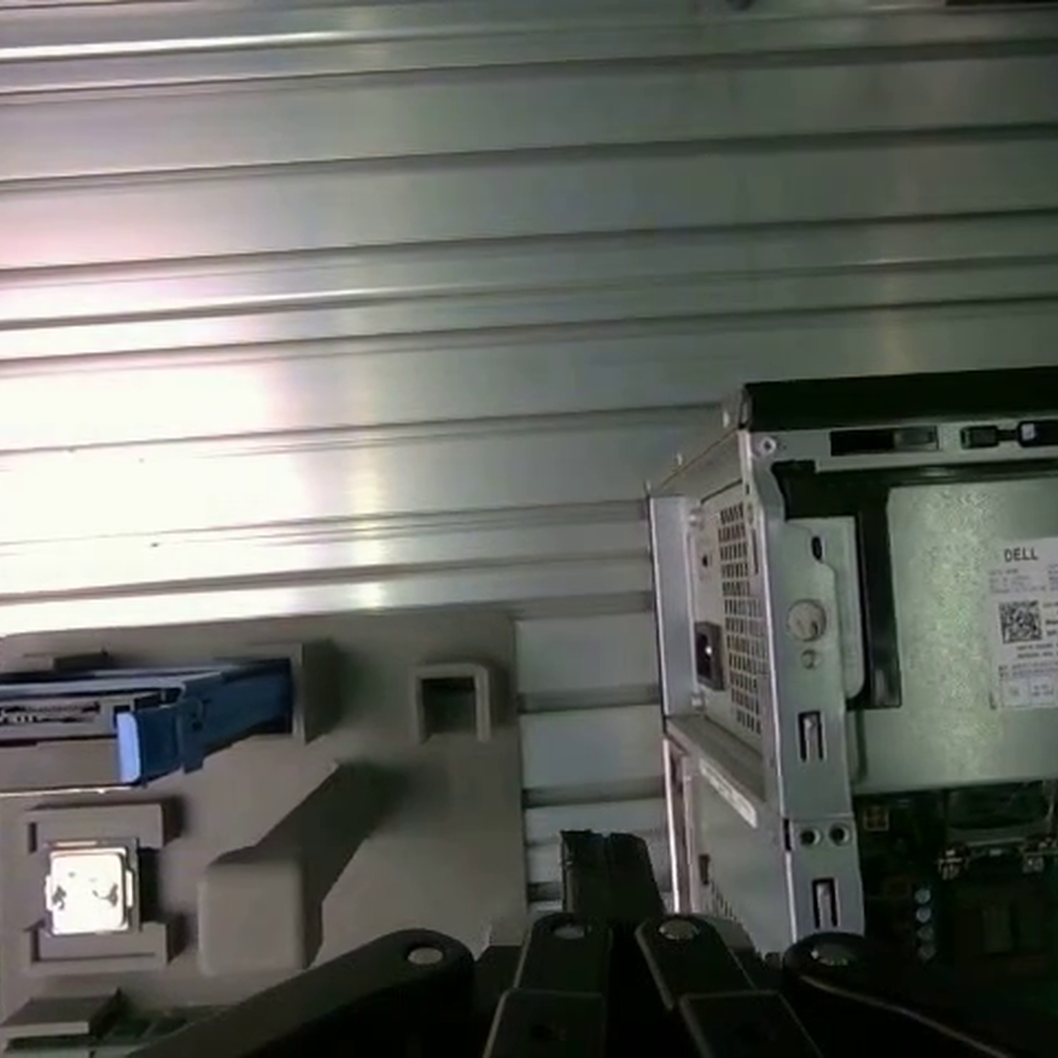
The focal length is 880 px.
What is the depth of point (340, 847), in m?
0.304
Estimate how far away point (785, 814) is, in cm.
19.9
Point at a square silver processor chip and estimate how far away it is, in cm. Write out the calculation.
Location: (91, 887)
Edge pixels: (45, 891), (133, 891)
Apparent span = 133 − 45 = 88 px
Actual span ≈ 3.4 cm
Depth = focal length × actual span ÷ apparent span = 880 × 3.4 ÷ 88 = 34.0 cm
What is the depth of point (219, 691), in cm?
26.1
